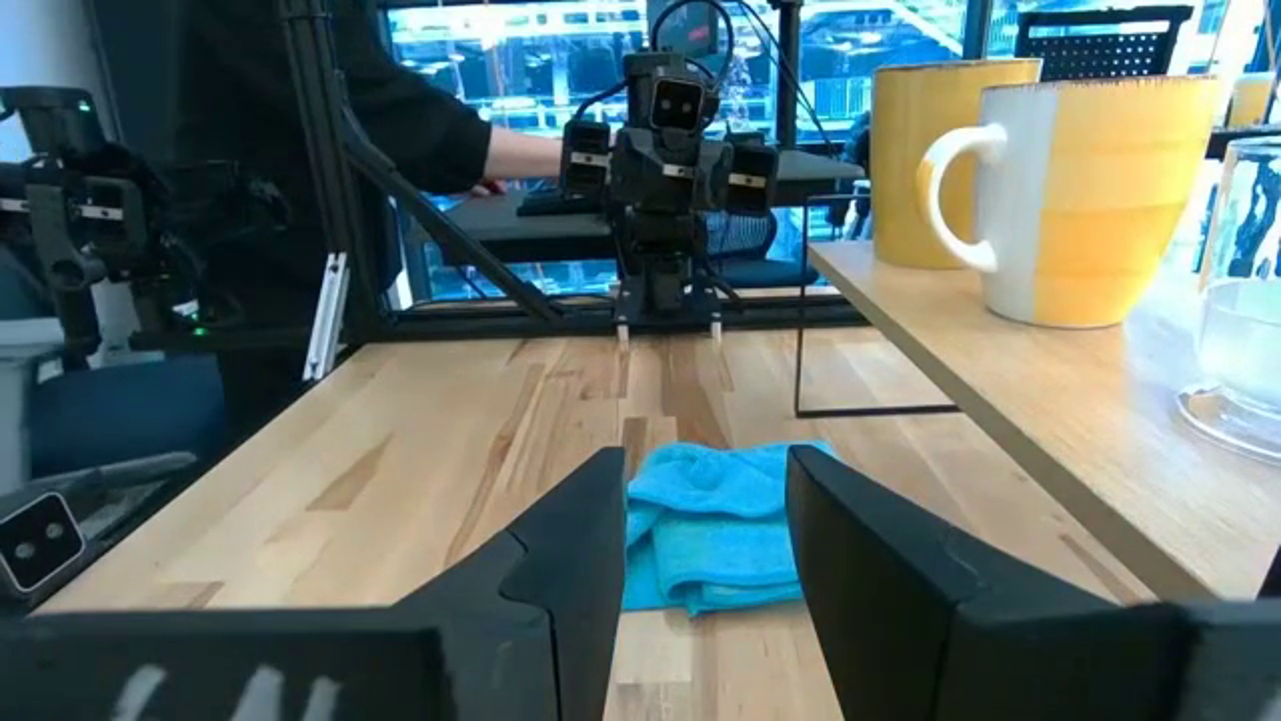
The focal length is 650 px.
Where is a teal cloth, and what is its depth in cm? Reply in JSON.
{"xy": [709, 541], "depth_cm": 36.9}
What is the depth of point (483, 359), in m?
0.72
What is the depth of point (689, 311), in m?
0.78
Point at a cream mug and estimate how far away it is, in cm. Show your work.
Pixel: (1087, 147)
Edge pixels: (1066, 83), (1066, 325)
Size in the image = 325 − 83 = 242 px
Actual size ≈ 10.3 cm
Distance = focal length × actual size ÷ size in the image = 650 × 10.3 ÷ 242 = 27.7 cm
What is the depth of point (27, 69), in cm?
241.6
